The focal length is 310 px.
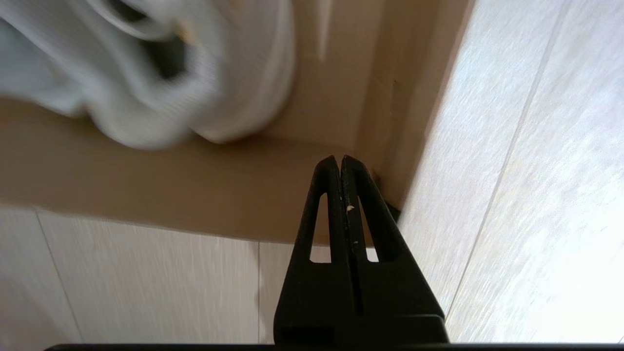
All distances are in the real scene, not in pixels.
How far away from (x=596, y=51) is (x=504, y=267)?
20.3cm

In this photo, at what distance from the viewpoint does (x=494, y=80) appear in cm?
22.4

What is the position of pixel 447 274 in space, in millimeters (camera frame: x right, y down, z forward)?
(137, 99, 319)

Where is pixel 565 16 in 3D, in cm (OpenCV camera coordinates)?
(16.5, -10.5, 20.3)

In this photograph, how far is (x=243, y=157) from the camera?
21.7cm

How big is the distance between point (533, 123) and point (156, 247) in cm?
34.9

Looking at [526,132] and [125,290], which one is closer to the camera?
[526,132]

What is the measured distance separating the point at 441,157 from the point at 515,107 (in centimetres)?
6.3

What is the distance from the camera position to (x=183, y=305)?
351 mm

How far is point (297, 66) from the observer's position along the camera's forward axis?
224 millimetres

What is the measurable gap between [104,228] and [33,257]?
0.095 m

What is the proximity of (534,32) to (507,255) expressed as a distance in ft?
0.670

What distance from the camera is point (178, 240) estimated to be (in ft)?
0.992

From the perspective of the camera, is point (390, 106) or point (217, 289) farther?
point (217, 289)

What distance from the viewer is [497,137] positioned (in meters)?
0.245

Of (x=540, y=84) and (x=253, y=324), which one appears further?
(x=253, y=324)

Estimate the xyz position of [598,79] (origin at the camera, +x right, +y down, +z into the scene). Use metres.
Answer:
(0.204, -0.070, 0.222)

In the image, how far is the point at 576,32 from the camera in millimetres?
207

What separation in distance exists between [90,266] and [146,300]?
0.068 m

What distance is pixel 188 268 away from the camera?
32.2 cm

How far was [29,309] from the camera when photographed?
0.358 m
